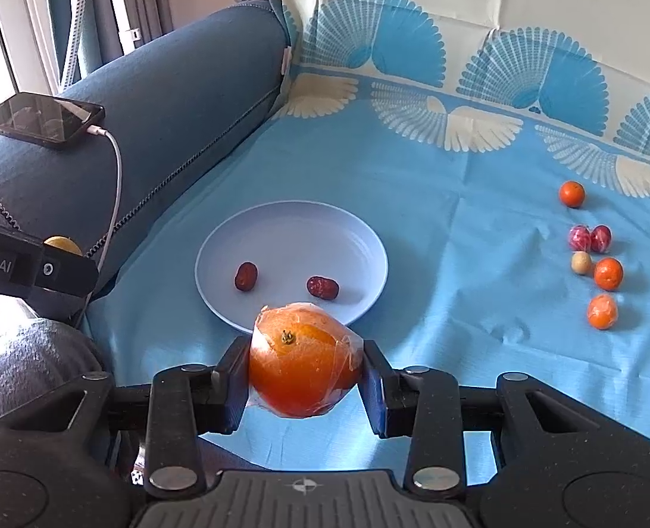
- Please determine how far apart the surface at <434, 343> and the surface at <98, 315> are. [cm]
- 33.5 centimeters
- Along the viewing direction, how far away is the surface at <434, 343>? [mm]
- 402 millimeters
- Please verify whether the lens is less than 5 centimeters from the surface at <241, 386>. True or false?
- false
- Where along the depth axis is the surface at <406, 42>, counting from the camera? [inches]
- 27.3 inches
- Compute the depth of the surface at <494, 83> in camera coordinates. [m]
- 0.681 meters
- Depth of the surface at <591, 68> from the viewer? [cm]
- 60.0 centimeters
